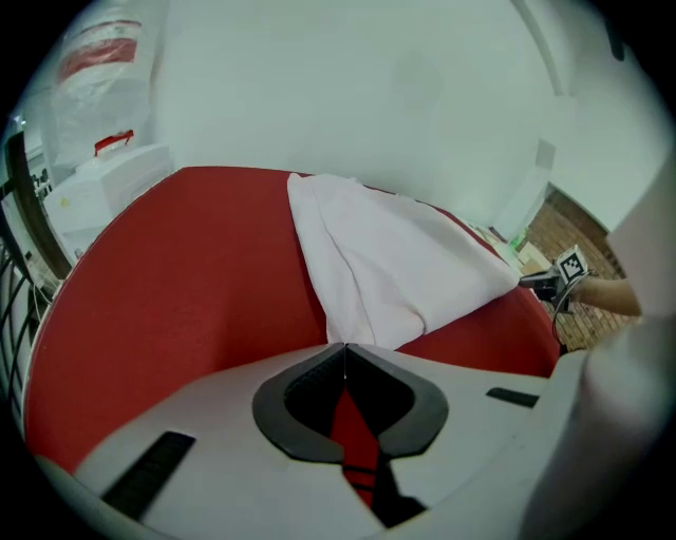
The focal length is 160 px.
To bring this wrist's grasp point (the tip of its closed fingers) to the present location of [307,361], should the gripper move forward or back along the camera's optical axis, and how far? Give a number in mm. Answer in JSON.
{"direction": "back", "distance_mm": 28}

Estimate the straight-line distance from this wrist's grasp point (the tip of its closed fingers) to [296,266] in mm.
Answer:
95

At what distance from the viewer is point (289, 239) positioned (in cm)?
19.4

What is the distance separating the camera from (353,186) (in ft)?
1.253

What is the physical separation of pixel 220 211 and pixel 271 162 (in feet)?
1.097

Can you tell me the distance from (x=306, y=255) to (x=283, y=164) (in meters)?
0.437

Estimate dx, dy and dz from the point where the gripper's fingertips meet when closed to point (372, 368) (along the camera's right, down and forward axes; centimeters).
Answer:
(0.9, 0.2, -3.3)

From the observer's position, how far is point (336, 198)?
28.4 centimetres

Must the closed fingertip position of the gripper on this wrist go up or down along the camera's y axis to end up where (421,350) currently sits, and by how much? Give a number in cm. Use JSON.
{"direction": "down", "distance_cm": 2.4}

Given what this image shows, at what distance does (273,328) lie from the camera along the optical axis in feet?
0.368

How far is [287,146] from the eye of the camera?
40.5cm

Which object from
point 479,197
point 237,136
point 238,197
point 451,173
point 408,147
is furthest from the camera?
point 479,197

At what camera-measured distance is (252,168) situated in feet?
1.314

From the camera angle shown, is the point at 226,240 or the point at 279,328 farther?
the point at 226,240

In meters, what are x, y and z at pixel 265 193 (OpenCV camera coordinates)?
(-0.146, -0.142, 0.276)

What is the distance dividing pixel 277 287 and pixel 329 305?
0.166 ft

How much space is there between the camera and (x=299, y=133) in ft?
1.272

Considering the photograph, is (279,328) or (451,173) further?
(451,173)

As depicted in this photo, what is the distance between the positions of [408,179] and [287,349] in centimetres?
72.5

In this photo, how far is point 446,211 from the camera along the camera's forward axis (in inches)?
29.24

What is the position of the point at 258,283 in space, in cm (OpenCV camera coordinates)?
(-7.6, 1.5, 13.6)

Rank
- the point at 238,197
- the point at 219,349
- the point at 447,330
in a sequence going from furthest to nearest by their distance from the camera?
the point at 238,197 > the point at 447,330 > the point at 219,349

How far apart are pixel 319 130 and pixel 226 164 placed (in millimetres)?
304

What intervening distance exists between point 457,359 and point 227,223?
1.040ft

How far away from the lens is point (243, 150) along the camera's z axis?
0.369 m

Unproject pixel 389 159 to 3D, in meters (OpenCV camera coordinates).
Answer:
(0.180, -0.402, 0.519)

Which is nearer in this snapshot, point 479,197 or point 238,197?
point 238,197
